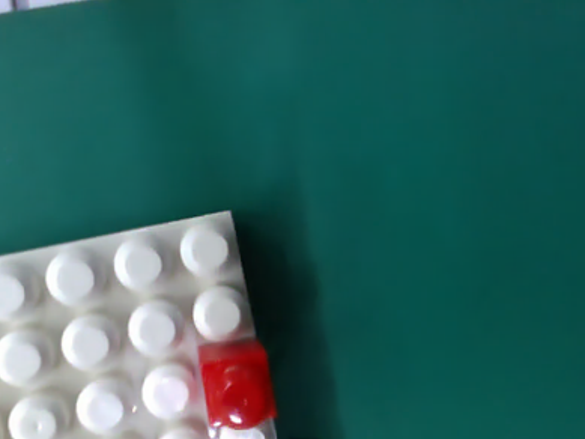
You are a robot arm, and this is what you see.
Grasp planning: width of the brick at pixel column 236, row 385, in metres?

0.031 metres

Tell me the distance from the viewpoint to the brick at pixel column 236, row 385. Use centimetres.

30.7 centimetres

